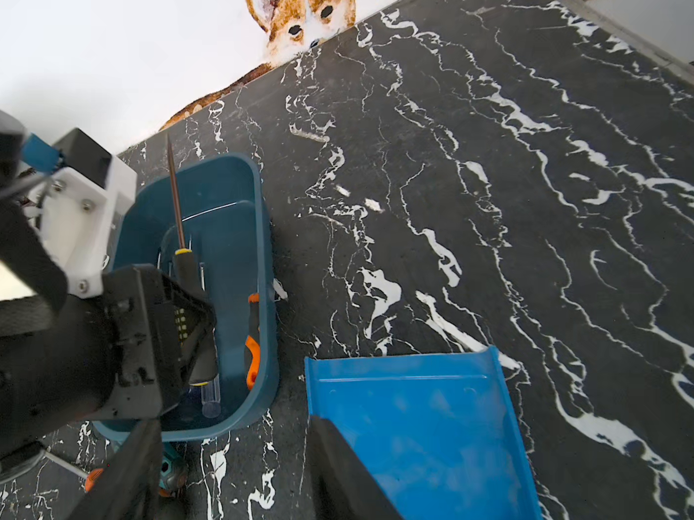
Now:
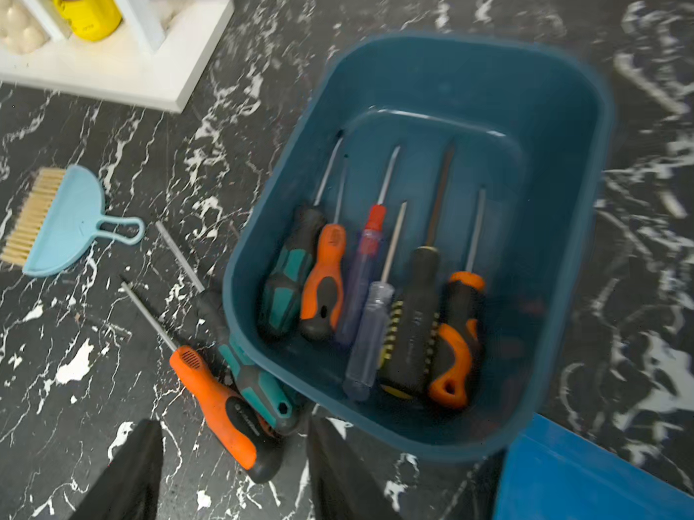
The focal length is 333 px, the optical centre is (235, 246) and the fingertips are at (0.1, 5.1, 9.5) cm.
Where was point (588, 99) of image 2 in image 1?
[247, 167]
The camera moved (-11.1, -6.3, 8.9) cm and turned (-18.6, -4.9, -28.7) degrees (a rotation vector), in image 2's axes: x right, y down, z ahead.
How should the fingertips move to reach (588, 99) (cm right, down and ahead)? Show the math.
Same point in image 1: (247, 167)
Lens distortion: small
Without the rotation = (247, 167) rotated by (18.6, 4.9, 28.7) degrees = (350, 68)
Disparity in x = 350 - 588 = -238 px
Pixels from centre = 350 - 235 = 115 px
Depth = (focal length * move right - pixels from centre * move ahead) / disparity = (333 * (-11.1) - 115 * 8.9) / (-238) = (-3696.3 - 1023.5) / (-238) = -4719.8 / (-238) = 19.8 cm
Right of the camera ≈ 21.2 cm
Down from the camera ≈ -8.2 cm
Offset = (right, down, depth) - fingertips = (21.2, -8.2, 19.8) - (0.1, 5.1, 9.5) = (21.1, -13.3, 10.3) cm
Is that point where the fingertips would close? no
